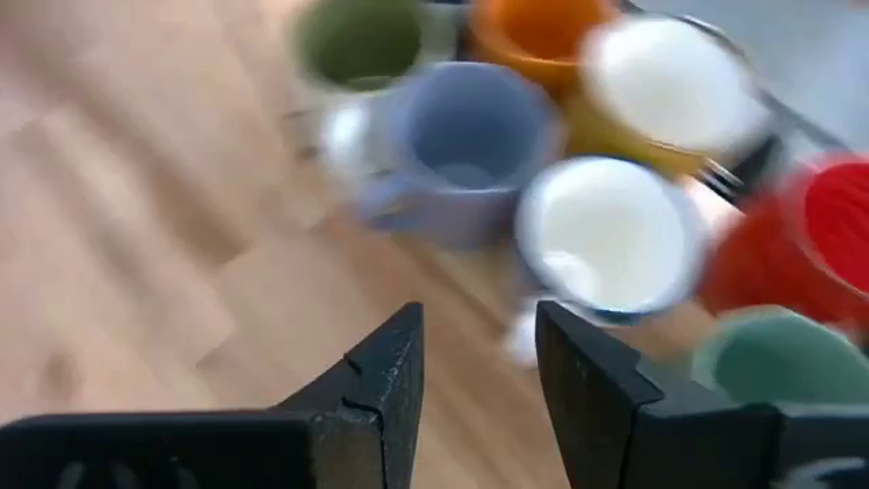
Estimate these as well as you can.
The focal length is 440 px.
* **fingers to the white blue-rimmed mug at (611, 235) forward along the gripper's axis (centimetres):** 9.8
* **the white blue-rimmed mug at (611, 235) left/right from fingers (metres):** right: 0.068
